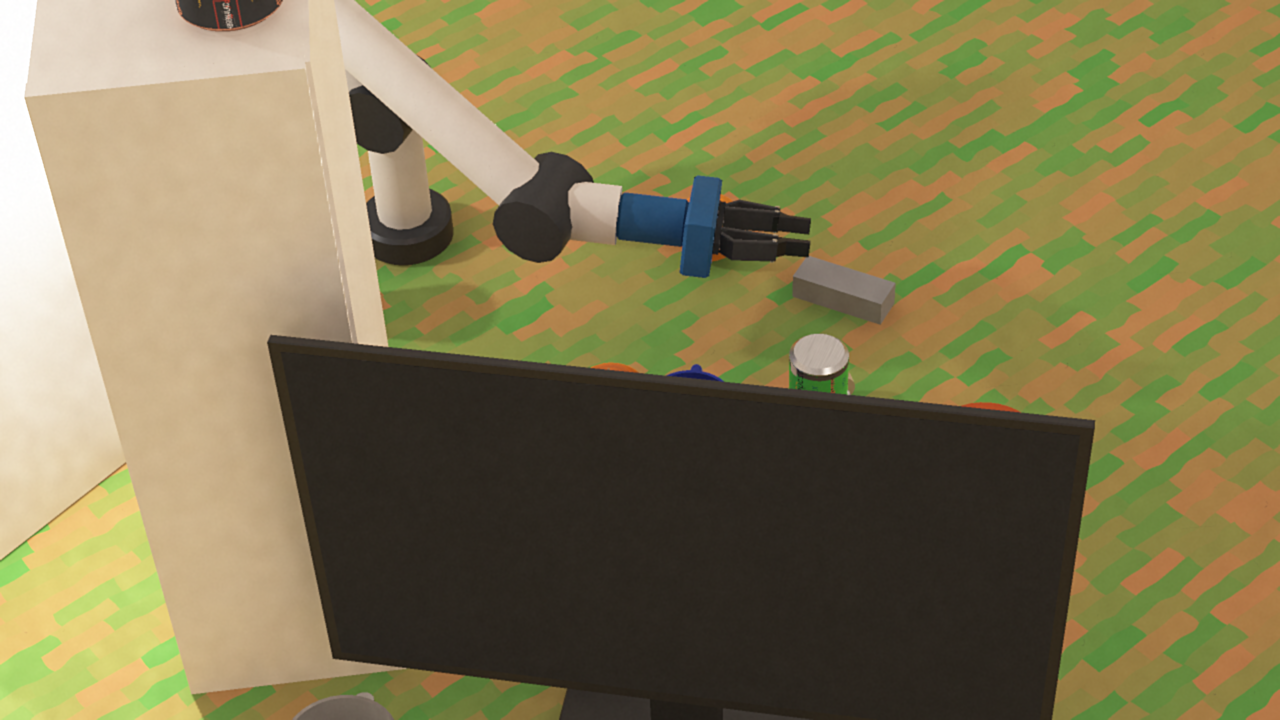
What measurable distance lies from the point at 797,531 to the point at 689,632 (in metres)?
0.153

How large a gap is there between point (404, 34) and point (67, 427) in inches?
29.85

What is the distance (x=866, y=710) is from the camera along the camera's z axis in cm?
175.4

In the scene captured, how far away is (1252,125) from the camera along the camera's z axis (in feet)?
7.974

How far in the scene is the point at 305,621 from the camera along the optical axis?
1880 mm

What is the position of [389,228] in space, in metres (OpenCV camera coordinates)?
(-0.255, -0.134, 2.305)

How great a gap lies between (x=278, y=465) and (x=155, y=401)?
4.51 inches

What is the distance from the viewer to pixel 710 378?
2.045 metres

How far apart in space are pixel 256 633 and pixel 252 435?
0.766 feet

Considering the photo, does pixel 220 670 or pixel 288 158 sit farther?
pixel 220 670

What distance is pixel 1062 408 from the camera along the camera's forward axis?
2.134 m

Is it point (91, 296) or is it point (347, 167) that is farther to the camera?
point (347, 167)

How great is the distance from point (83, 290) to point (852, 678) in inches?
25.30

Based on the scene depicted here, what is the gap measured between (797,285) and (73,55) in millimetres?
914

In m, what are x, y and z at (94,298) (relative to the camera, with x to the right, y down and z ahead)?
(-0.389, -0.044, 1.612)

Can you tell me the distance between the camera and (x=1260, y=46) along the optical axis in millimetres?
2532

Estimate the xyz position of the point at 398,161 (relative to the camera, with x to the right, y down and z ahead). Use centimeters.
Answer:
(-24.0, -19.7, 224.3)

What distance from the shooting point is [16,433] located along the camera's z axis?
1988mm

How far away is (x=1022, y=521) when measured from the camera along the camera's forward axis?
1.575 m

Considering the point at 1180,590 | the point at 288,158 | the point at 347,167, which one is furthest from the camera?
the point at 1180,590

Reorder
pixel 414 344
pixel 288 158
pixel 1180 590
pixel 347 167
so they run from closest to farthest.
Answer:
pixel 288 158, pixel 347 167, pixel 1180 590, pixel 414 344

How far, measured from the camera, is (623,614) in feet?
5.668
